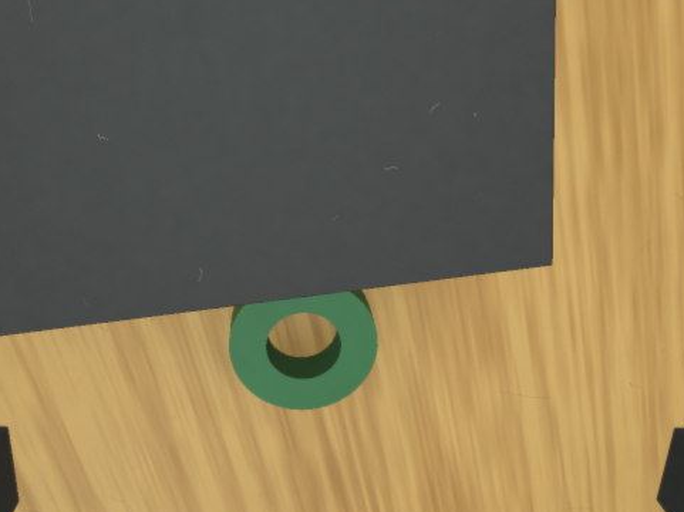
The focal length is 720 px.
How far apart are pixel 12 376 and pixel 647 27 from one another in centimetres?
30.6

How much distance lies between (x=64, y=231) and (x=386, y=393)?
0.189 metres

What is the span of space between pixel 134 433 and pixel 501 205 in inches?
8.56

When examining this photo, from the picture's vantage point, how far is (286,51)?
0.185 m

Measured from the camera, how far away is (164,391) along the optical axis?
0.331 metres

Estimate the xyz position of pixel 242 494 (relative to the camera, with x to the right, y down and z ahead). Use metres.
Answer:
(-0.049, 0.118, 0.357)

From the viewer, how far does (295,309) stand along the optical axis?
301 millimetres

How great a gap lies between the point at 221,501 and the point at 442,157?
0.234 metres

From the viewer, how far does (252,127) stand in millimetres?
191

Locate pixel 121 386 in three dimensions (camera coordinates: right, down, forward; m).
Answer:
(-0.101, 0.060, 0.328)

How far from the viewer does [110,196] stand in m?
0.194

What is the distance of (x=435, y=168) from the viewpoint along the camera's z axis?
0.201 metres

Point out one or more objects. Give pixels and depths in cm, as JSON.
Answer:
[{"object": "box", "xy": [158, 93], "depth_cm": 18.6}]

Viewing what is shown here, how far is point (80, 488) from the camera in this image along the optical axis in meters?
0.347

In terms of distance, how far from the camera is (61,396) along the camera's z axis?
1.073 feet
